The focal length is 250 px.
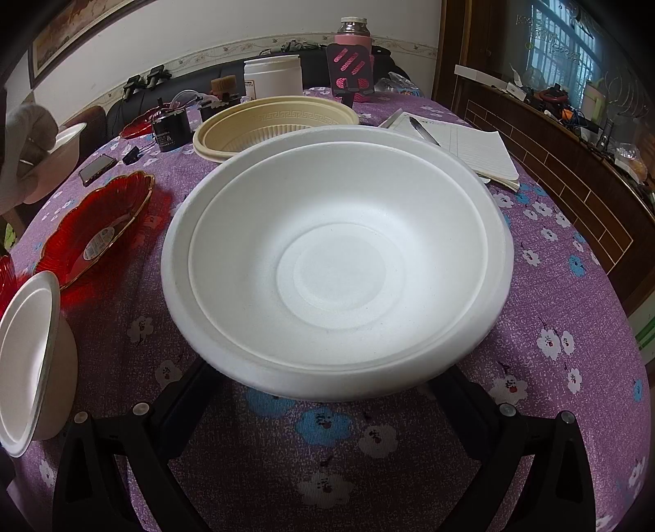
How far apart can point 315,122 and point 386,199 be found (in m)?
0.148

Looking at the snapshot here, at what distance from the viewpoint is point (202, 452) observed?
0.279 feet

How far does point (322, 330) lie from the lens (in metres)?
0.121

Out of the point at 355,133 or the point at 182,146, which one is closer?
the point at 355,133

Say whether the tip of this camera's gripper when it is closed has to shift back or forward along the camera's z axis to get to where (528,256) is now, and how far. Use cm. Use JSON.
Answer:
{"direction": "forward", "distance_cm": 2.7}

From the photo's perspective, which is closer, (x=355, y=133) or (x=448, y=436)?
(x=448, y=436)

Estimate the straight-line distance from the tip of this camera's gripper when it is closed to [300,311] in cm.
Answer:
2.5

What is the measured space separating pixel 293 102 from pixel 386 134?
15.4 cm

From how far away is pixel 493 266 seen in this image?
75 millimetres

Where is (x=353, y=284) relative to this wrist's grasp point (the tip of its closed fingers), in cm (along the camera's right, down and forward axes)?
(1.6, -3.5, 0.8)

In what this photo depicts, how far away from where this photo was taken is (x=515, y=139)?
0.623 metres

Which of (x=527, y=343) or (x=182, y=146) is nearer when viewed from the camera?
(x=527, y=343)

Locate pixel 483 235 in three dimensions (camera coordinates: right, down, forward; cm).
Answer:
(6.7, -2.0, 8.9)

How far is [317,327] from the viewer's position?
123 millimetres

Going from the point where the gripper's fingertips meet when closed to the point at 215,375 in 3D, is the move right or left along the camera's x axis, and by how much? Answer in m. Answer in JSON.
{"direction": "left", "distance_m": 0.049}

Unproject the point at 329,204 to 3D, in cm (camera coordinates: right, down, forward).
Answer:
(0.4, -5.0, 15.8)

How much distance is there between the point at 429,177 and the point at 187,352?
0.161 m

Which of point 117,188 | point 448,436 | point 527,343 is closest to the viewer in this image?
point 448,436

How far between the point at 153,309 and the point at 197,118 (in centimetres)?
42.7

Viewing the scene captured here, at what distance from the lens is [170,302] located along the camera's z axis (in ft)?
0.256

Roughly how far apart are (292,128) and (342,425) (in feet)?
0.895

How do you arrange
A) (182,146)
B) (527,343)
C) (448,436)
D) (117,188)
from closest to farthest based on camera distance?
(448,436) < (527,343) < (117,188) < (182,146)

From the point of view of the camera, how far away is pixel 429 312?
0.353ft

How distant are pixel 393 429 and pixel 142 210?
0.220 metres

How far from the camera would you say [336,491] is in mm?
78

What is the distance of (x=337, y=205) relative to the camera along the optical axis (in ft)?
0.516

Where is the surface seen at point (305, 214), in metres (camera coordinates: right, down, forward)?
(-0.011, -0.044, 0.157)
